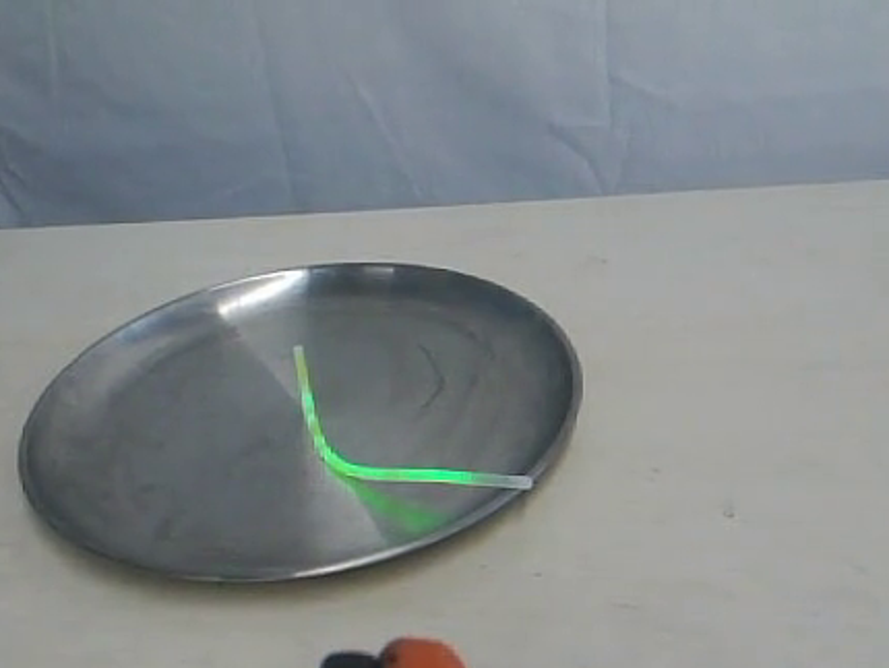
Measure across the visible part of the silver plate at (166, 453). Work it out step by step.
Actual span: about 25.0 cm
Opposite edges: (21, 478), (577, 367)
Span in pixels = sqrt((577 - 21)^2 + (478 - 367)^2) = 567 px
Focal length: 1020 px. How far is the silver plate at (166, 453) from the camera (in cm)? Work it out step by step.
Distance from the camera = focal length * actual span / span in pixels = 1020 * 25.0 / 567 = 45.0 cm
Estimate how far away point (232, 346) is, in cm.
53.8
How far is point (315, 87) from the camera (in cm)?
74.9
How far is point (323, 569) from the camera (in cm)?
37.6
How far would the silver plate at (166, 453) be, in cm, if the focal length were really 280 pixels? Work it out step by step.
Distance from the camera = focal length * actual span / span in pixels = 280 * 25.0 / 567 = 12.3 cm
